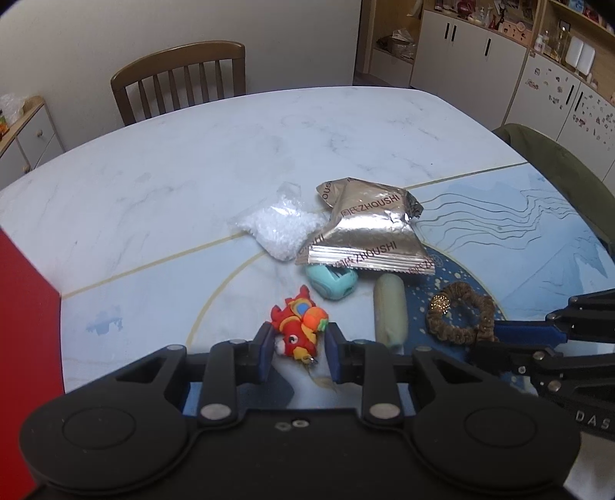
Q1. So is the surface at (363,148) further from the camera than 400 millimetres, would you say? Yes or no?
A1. no

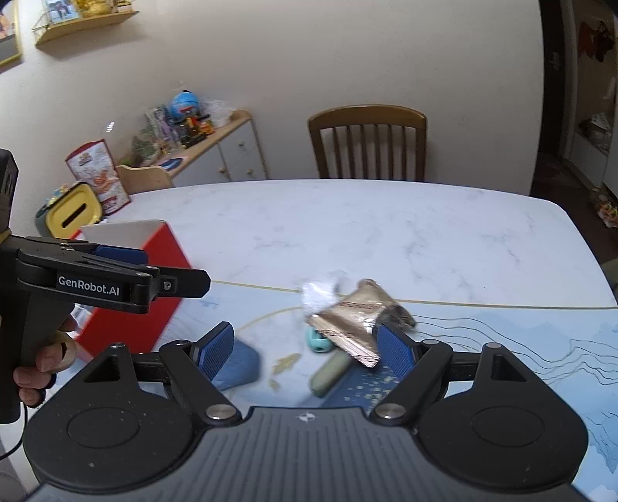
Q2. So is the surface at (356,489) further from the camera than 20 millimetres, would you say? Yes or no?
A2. yes

